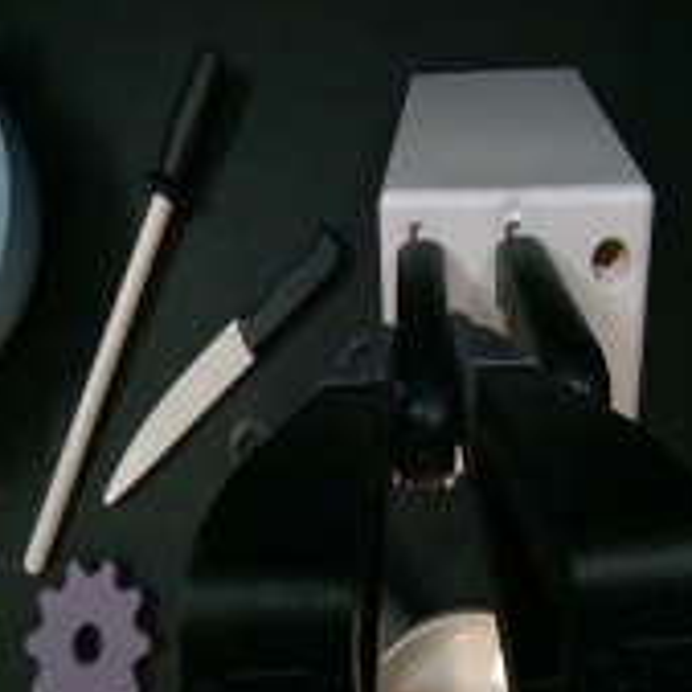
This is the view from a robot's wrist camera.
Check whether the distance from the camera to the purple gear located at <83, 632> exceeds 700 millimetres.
Nope.

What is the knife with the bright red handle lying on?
The knife's handle is black, not red, and it is lying on a dark surface.

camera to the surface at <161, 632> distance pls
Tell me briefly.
The surface at <161, 632> is at a depth of 301 millimetres.

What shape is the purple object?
It is shaped like a gear, with teeth around its edge and a hole in the middle.

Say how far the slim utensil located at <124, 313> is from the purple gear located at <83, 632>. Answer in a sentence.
A string stretched from the slim utensil located at <124, 313> to the purple gear located at <83, 632> would measure 108 millimetres.

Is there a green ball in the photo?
No, there isn't.

